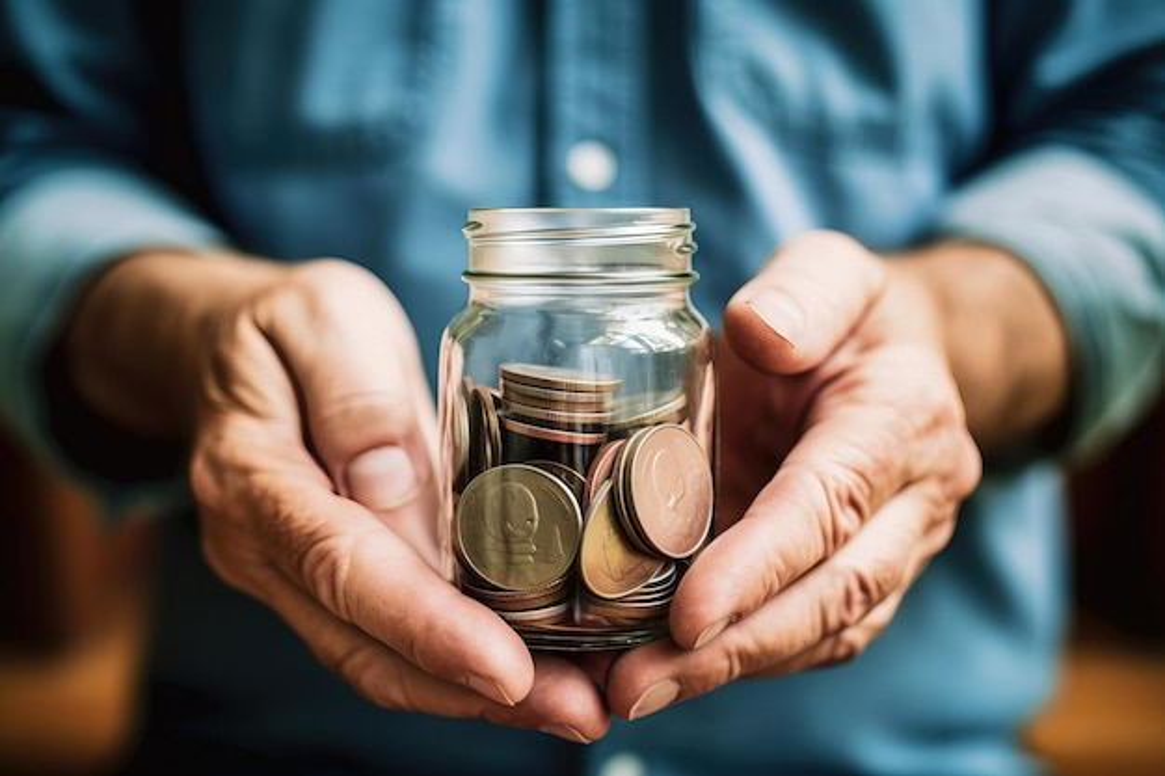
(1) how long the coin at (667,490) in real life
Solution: 32 millimetres.
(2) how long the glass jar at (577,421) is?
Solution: 108 millimetres.
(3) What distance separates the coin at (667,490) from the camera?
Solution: 469 millimetres.
